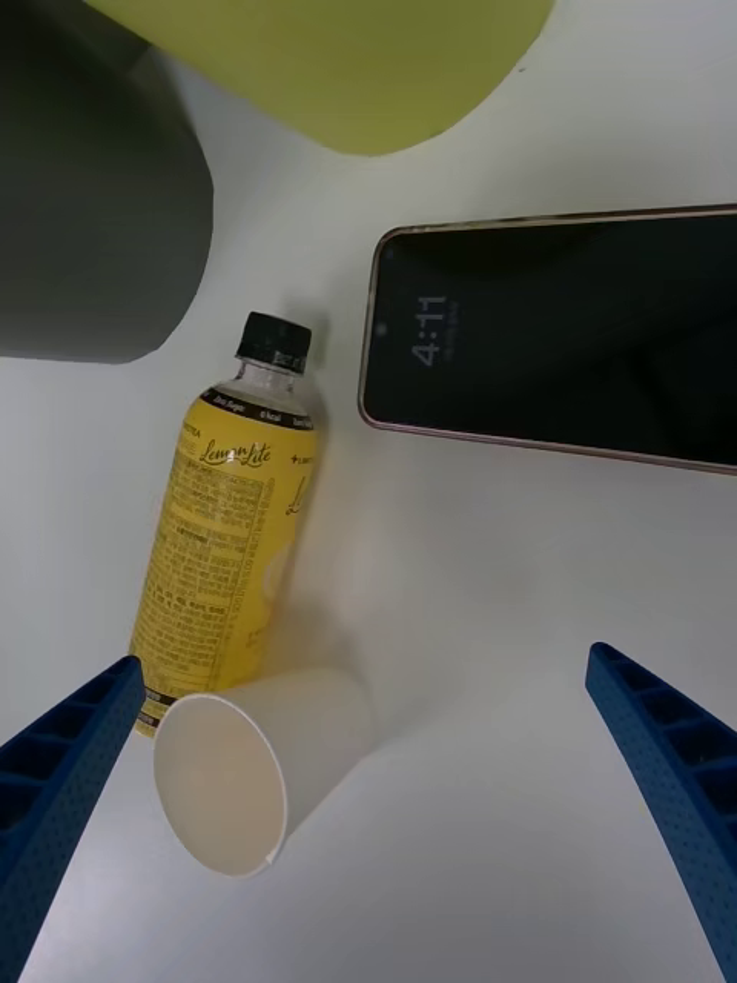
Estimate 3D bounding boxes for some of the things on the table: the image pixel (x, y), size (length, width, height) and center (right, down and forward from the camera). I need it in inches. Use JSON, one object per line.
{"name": "white paper cup", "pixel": [238, 770], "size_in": [2.7, 2.6, 3.3], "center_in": [-1.5, 4.4, 10.6]}

